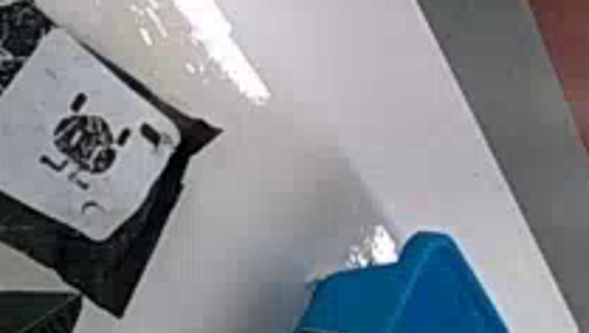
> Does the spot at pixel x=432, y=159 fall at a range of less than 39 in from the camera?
Yes
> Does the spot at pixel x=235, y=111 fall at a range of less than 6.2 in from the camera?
No
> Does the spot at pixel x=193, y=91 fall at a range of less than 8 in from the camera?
No
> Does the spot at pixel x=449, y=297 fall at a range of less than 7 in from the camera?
No
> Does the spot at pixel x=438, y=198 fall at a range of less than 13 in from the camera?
No
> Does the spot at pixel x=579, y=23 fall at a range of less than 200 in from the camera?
Yes
